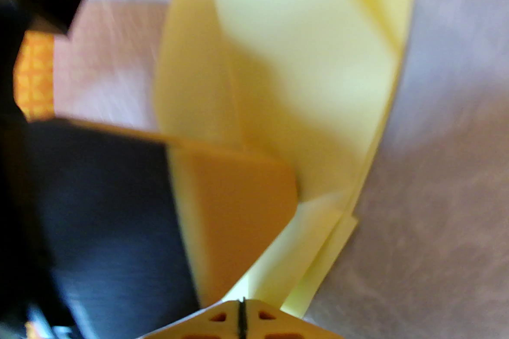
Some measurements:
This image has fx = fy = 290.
the paper seen at column 302, row 71 distance along gripper axis:
0.020 m
sideways alignment to the paper seen at column 302, row 71:
0.016 m to the right
Image vertical correction to aim the jaws at the paper seen at column 302, row 71:
up
